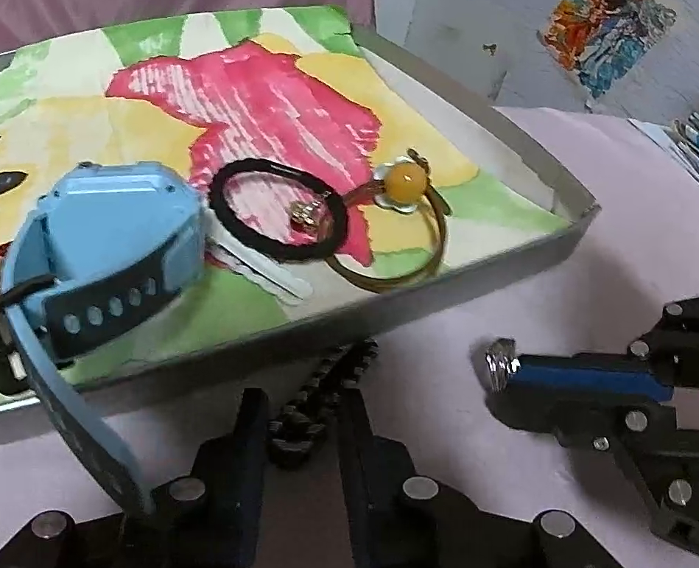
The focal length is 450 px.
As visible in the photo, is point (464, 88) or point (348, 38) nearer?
point (464, 88)

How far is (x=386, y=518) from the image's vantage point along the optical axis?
0.244 feet

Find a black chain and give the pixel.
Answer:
(320, 402)

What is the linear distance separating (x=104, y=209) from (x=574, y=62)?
113.1 cm

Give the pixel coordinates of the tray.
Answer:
(560, 247)

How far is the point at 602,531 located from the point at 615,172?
0.943 feet

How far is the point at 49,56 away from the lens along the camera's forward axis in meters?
0.211

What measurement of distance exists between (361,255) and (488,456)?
0.089 meters

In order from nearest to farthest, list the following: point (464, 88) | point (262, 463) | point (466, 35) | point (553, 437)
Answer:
point (262, 463)
point (553, 437)
point (464, 88)
point (466, 35)

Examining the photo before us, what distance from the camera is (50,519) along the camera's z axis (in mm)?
58

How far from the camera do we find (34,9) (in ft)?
2.516

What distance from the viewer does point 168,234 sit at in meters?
0.110

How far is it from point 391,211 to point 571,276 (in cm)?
9.7

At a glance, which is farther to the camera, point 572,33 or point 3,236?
point 572,33

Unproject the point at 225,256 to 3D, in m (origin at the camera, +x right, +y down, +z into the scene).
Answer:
(-0.044, -0.010, 0.157)

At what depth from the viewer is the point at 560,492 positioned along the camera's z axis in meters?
0.130

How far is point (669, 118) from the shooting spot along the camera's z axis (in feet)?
2.412

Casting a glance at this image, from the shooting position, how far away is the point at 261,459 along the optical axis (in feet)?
0.305

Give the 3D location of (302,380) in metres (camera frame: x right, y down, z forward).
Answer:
(-0.014, 0.029, 0.135)
